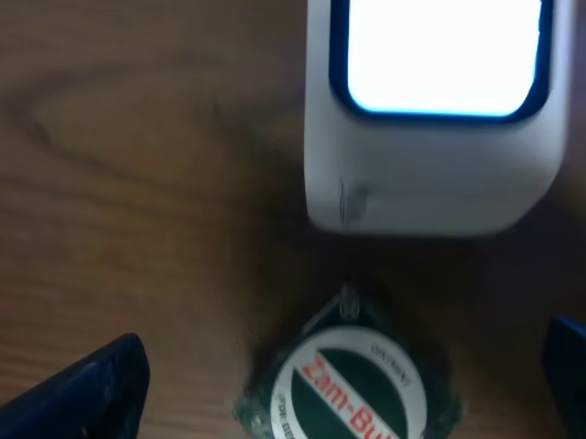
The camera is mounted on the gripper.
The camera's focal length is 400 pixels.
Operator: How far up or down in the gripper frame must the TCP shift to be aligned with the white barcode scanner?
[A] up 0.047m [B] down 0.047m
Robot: [A]
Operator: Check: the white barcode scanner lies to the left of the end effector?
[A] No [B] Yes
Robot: [A]
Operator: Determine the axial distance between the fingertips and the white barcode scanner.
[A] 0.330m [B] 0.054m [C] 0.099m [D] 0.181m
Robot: [B]
